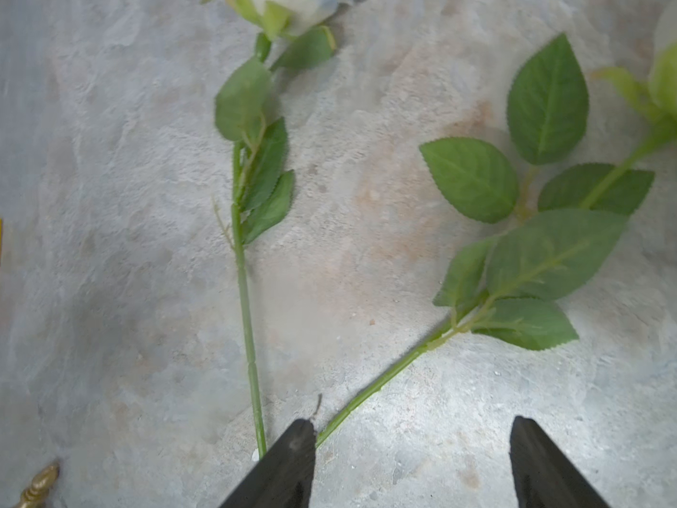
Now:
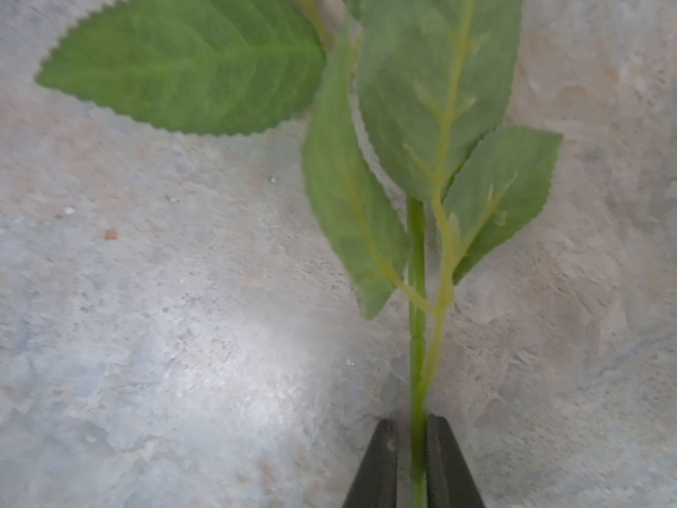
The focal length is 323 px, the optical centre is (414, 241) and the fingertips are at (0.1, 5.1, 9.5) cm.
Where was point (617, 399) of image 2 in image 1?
out of view
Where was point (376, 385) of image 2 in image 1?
[515, 385]
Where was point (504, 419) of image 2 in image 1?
[602, 400]
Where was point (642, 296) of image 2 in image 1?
out of view
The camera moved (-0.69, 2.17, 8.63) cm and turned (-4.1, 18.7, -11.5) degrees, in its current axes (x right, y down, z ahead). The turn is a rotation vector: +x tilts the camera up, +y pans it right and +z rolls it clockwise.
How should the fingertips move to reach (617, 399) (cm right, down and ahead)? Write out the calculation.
Match in image 1: out of view, so can't triangulate
Depth by eye ~ 10.6 cm
Right of the camera ~ 6.7 cm
Down from the camera ~ 4.9 cm
From the fingertips = (right, down, depth) - fingertips = (6.7, 4.9, 10.6) - (0.1, 5.1, 9.5) = (6.6, -0.2, 1.1) cm
Between the fingers? no
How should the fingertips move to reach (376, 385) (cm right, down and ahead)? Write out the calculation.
Match in image 1: (515, 385)
Lens distortion: small, but non-square pixels can throw off triangulation
Depth by eye ~ 10.0 cm
Right of the camera ~ -1.2 cm
Down from the camera ~ 4.2 cm
From the fingertips = (right, down, depth) - fingertips = (-1.2, 4.2, 10.0) - (0.1, 5.1, 9.5) = (-1.3, -0.9, 0.5) cm
Between the fingers? maybe
